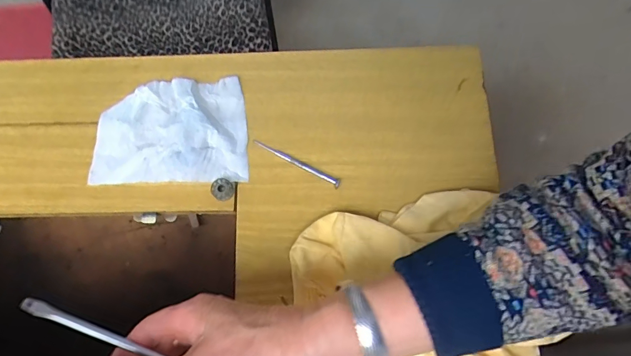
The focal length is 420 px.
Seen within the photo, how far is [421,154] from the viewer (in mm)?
419

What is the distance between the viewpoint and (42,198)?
0.41 meters

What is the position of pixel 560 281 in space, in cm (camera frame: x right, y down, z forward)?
(15.6, 6.5, 27.4)

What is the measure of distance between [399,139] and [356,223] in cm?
10.5

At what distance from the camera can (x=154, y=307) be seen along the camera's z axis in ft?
1.89

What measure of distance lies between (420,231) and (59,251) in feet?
1.64

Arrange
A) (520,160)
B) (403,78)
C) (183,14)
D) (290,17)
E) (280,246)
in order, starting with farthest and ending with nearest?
(290,17) → (520,160) → (183,14) → (403,78) → (280,246)

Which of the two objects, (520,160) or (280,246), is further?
(520,160)

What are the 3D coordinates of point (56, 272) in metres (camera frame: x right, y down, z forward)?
(-0.359, 0.130, 0.568)

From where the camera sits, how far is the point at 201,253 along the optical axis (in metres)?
0.58

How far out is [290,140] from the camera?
1.389 feet

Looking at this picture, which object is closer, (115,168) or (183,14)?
(115,168)

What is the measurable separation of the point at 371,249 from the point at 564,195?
0.15 metres

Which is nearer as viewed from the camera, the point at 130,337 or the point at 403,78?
the point at 130,337

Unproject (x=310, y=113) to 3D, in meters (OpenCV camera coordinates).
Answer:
(-0.006, -0.068, 0.433)

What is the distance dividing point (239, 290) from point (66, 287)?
0.33 metres

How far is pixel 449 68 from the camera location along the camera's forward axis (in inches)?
17.41

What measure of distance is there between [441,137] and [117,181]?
33.0cm

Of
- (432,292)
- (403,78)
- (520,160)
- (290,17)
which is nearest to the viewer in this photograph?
(432,292)

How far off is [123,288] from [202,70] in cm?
33.2

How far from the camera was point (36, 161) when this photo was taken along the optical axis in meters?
0.42

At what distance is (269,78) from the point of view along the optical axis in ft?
1.45

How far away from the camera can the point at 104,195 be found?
40.9 cm
